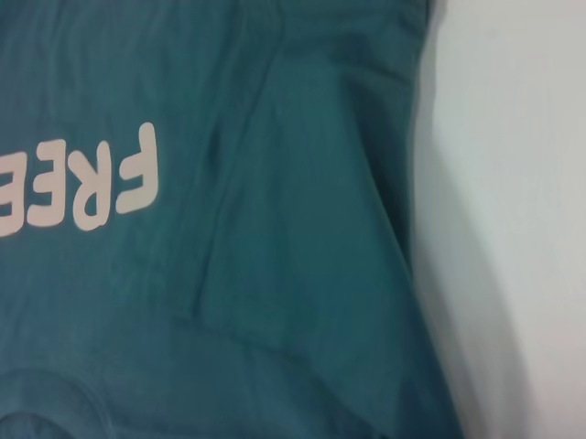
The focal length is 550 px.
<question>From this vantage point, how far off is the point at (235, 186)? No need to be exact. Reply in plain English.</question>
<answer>Estimated at 27cm.</answer>
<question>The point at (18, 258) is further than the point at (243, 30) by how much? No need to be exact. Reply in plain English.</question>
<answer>By about 6cm.</answer>
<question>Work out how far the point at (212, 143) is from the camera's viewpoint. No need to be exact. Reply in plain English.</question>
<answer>Roughly 29cm.</answer>
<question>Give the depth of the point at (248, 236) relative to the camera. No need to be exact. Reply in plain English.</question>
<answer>Approximately 26cm.</answer>
